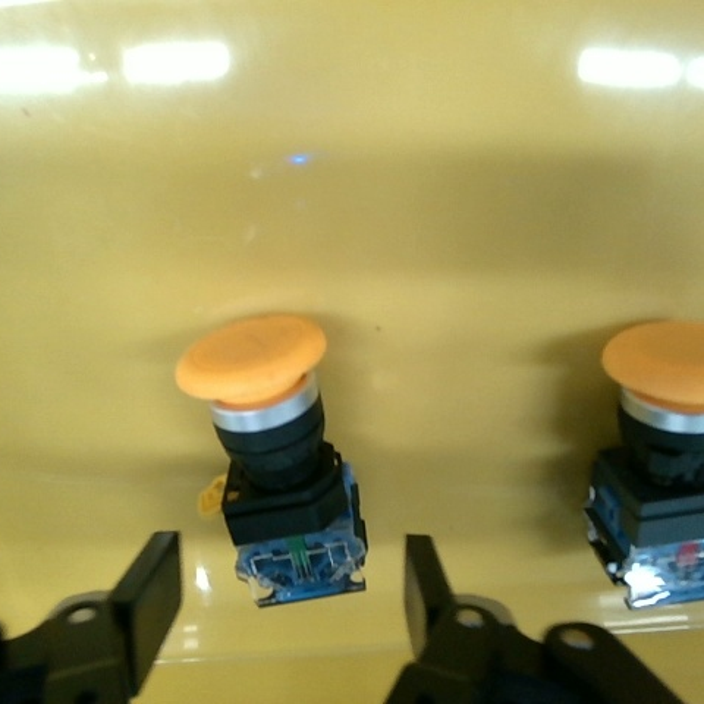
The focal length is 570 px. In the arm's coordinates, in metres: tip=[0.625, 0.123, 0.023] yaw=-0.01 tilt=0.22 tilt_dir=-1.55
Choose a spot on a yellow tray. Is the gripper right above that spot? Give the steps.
Yellow tray: pixel (376, 191)
Spot straight below the gripper: (296, 560)
Error right in the picture ~ 0.023 m
Error up in the picture ~ 0.101 m
Picture right, in the arm's axes = (cos(yaw), sin(yaw)) = (cos(-0.01), sin(-0.01)) = (1.000, -0.010)
Picture up, in the arm's axes = (-sin(yaw), cos(yaw)) = (0.010, 1.000)
Move = error right * picture right + error up * picture up = 0.023 * (1.000, -0.010) + 0.101 * (0.010, 1.000) = (0.024, 0.101) m
New position = tip + move = (0.625, 0.123) + (0.024, 0.101) = (0.649, 0.224) m
Length of the move = sqrt(0.024**2 + 0.101**2) = 0.104 m
Lined up (within 0.02 m)? 0.104 >= 0.02, so no
